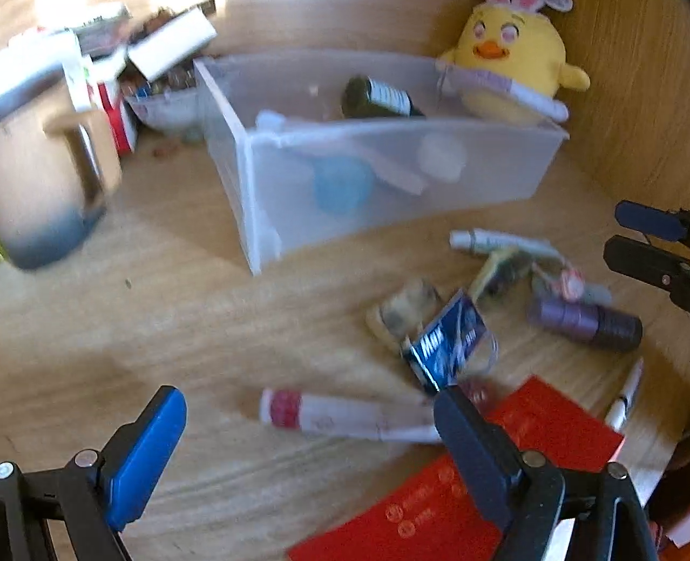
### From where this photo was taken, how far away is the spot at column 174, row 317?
14.6 centimetres

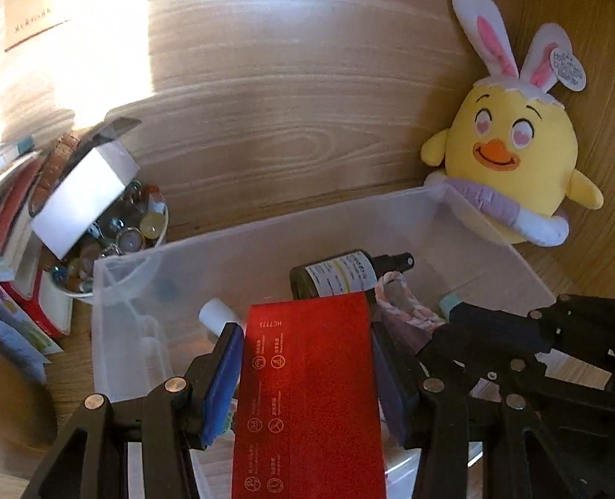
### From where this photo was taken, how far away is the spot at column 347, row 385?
9.3 centimetres

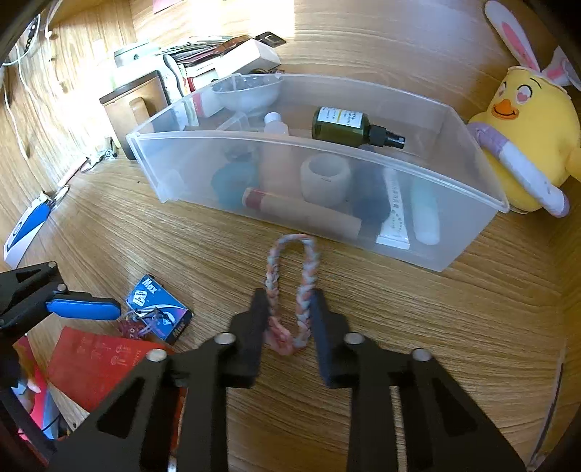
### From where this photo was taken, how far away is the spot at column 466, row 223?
9.1 centimetres

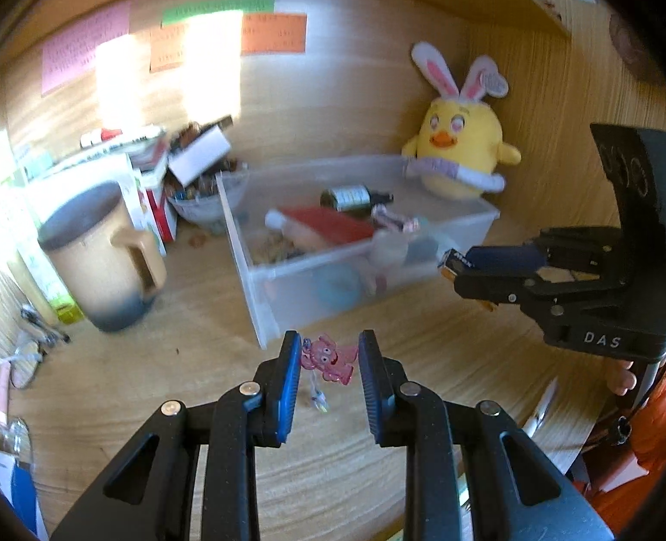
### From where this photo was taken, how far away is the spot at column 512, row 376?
17.7 centimetres

